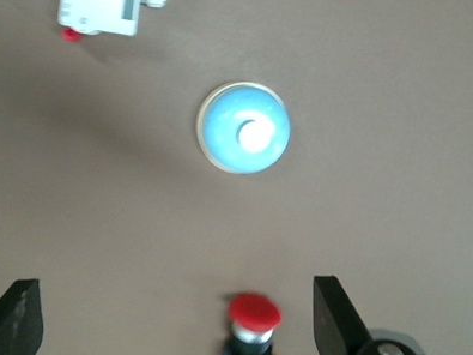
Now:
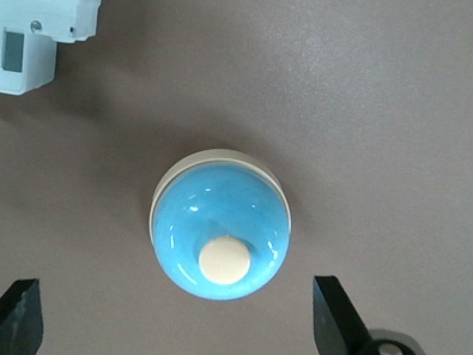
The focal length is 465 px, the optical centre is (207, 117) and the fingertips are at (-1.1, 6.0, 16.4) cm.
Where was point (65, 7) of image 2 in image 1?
out of view
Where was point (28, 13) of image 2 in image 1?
out of view
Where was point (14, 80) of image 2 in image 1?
[129, 25]
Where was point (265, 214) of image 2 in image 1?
[276, 114]
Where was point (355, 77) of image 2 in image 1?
[322, 36]
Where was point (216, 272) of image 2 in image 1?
[250, 144]
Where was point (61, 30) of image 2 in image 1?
out of view
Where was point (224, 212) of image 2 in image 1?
[252, 111]
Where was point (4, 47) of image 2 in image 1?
[123, 5]
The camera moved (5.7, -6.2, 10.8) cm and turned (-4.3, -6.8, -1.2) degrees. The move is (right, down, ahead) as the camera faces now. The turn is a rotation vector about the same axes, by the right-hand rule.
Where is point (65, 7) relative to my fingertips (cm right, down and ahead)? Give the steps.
Same point in image 1: out of view, so can't triangulate
Depth ≈ 16.3 cm
Right of the camera = (x - centre x) · depth / focal length = (65 - 207) · 16.3 / 465 = -5.0 cm
Down from the camera = (y - centre y) · depth / focal length = (7 - 117) · 16.3 / 465 = -3.9 cm
Offset = (right, down, depth) - fingertips = (-5.0, -3.9, 16.3) - (-1.1, 6.0, 16.4) = (-3.9, -9.9, -0.1) cm
If I closed now, would that point be between the fingertips? no
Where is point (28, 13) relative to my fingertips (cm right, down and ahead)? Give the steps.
Same point in image 1: out of view, so can't triangulate
Depth ≈ 16.3 cm
Right of the camera = (x - centre x) · depth / focal length = (28 - 207) · 16.3 / 465 = -6.3 cm
Down from the camera = (y - centre y) · depth / focal length = (13 - 117) · 16.3 / 465 = -3.6 cm
Offset = (right, down, depth) - fingertips = (-6.3, -3.6, 16.3) - (-1.1, 6.0, 16.4) = (-5.2, -9.6, -0.1) cm
If I closed now, would that point be between the fingertips? no
